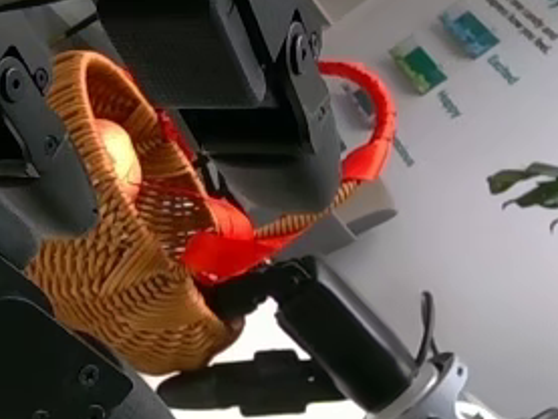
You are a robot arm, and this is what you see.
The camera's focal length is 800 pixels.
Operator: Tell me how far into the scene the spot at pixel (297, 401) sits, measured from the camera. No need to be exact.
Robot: 41 cm
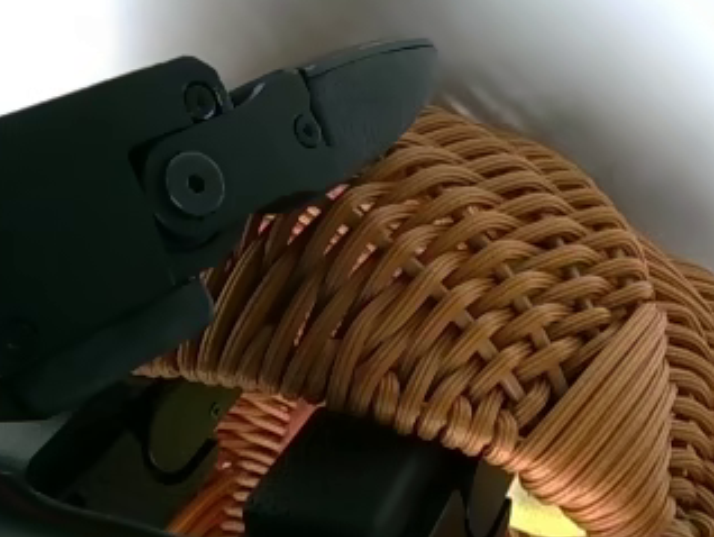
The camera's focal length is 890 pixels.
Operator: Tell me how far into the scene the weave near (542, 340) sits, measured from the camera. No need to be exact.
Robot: 12 cm
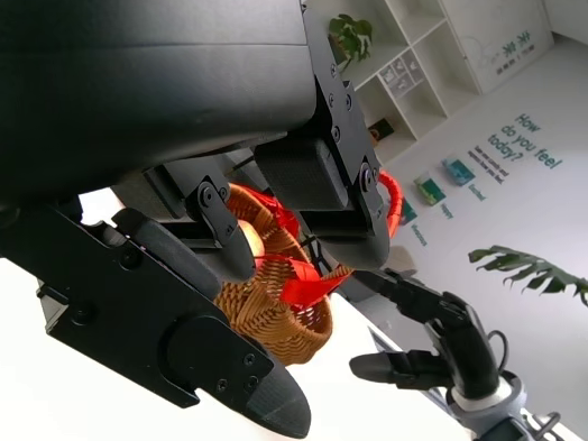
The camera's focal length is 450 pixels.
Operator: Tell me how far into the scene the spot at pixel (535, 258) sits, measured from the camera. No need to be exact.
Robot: 174 cm
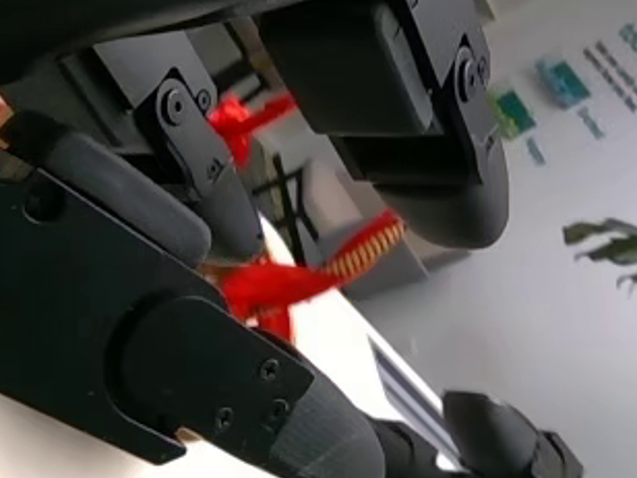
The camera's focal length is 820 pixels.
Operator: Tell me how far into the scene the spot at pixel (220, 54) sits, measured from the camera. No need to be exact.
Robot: 374 cm
